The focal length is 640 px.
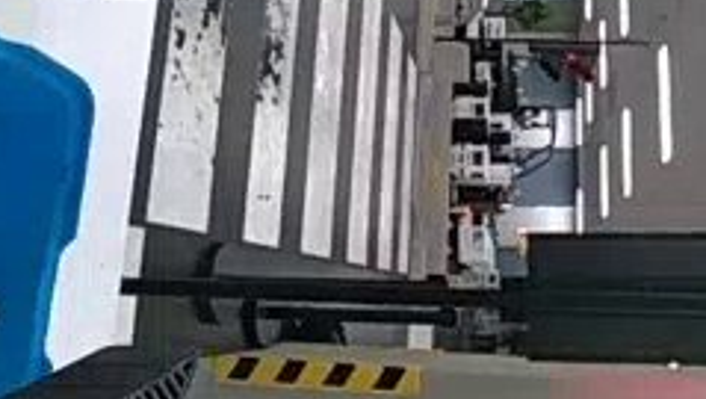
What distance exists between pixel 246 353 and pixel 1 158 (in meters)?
2.38

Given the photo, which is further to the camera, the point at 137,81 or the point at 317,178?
the point at 317,178

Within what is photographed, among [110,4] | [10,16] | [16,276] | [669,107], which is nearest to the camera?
[16,276]

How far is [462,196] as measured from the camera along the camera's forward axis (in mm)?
10290

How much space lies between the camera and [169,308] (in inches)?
89.66

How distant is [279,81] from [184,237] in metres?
1.06

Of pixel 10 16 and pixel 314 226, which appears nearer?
pixel 10 16

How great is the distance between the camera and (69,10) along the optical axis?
0.59 m

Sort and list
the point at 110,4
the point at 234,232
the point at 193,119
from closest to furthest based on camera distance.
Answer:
the point at 110,4, the point at 193,119, the point at 234,232

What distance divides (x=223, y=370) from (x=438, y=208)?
551.7 centimetres

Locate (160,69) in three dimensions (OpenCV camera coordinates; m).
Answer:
(-0.612, -0.423, 2.133)

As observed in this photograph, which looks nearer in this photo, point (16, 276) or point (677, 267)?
point (16, 276)

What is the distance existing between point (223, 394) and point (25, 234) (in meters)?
2.18

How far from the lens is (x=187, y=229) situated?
7.701 ft

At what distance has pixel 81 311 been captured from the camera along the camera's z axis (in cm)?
62.2

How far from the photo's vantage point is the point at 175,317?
7.621ft

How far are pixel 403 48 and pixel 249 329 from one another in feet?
13.09

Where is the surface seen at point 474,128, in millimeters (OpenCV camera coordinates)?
(1879, -1099, 9737)

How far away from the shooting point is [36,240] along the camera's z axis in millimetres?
480

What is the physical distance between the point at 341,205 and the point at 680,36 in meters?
4.11

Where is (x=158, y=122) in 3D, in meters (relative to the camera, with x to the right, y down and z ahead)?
(-0.618, -0.250, 2.135)

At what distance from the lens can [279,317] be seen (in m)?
3.01

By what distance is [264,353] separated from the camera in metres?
2.78
